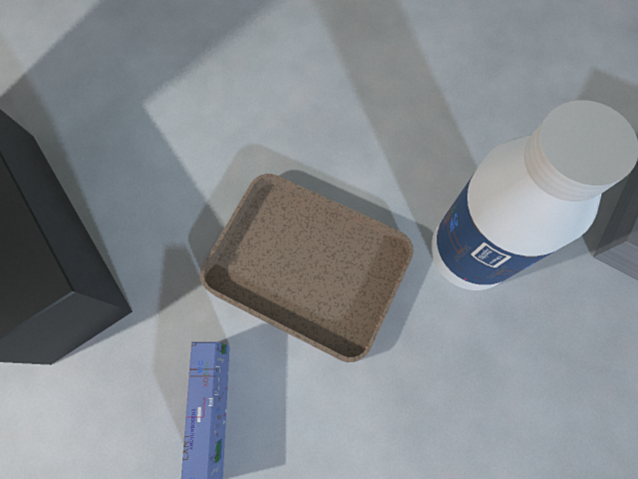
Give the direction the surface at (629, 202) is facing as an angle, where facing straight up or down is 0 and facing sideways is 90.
90 degrees.

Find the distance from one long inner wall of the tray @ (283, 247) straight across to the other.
72 mm.

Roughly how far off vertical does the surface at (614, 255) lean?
0 degrees.

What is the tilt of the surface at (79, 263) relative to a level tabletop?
90 degrees.

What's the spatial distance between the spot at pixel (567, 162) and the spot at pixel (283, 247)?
158 mm.

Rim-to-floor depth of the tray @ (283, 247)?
11 mm.

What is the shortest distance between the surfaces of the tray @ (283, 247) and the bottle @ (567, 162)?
12 mm.

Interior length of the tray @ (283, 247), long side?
97 mm.

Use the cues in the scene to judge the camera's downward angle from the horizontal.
73 degrees.

